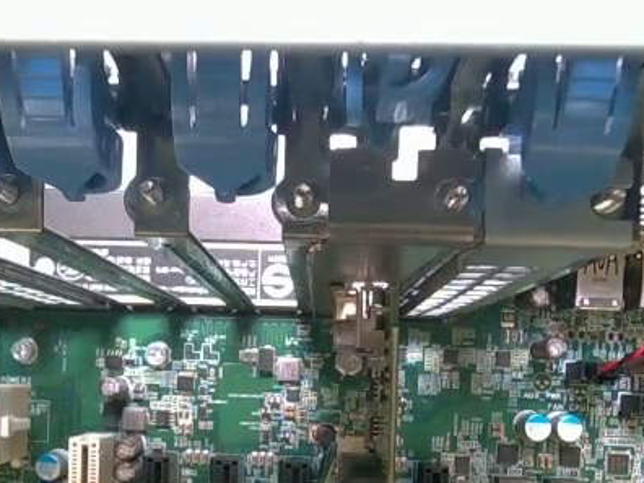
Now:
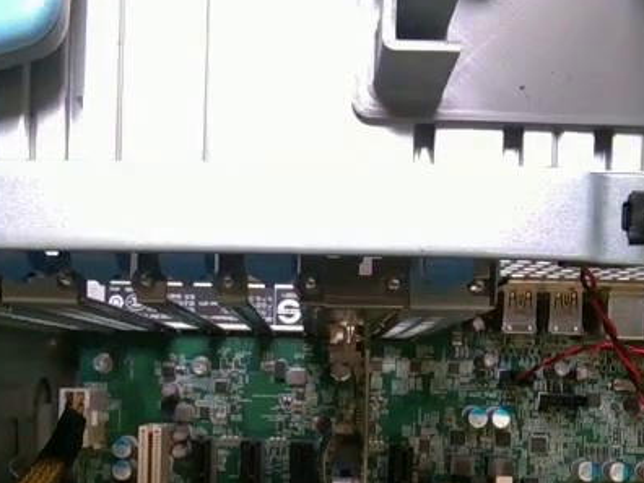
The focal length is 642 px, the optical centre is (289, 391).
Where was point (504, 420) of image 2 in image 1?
[575, 430]
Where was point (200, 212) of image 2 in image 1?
out of view
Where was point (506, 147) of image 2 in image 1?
hidden
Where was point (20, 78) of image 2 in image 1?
out of view
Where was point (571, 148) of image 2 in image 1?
out of view
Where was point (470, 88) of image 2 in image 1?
out of view
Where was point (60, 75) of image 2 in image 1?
out of view
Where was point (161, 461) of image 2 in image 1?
out of view
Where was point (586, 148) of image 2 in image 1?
out of view
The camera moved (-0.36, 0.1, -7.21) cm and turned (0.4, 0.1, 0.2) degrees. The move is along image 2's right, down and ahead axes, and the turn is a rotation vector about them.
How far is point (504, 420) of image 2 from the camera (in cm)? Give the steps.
Match in image 1: (575, 430)
Lens distortion: small
With the camera's turn undone = (575, 430) rotated by (-0.4, -0.1, -0.2) degrees = (574, 433)
Shift in x = 574 - 504 = 70 px
Pixels from centre = 574 - 289 = 285 px
Depth = (focal length × move right - pixels from centre × move ahead) / shift = (642 × (-0.36) - 285 × (-7.21)) / 70 = (-231.12 - (-2054.85)) / 70 = 1823.73 / 70 = 26.1 cm
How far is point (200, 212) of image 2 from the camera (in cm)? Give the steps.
Match in image 1: out of view, so can't triangulate
Estimated depth ≈ 11.7 cm
